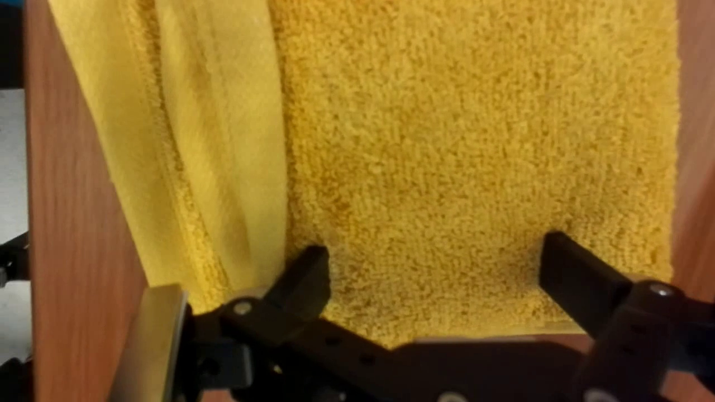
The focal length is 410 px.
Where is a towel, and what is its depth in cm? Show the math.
Location: (458, 129)
Opposite edges: (110, 173), (676, 173)
Span in the image = 676 - 110 = 566 px
Physical span ~ 19.5 cm
Depth = focal length * physical span / span in the image = 410 * 19.5 / 566 = 14.1 cm
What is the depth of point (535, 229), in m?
0.15
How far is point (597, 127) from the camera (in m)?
0.14
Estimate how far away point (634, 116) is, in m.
0.14
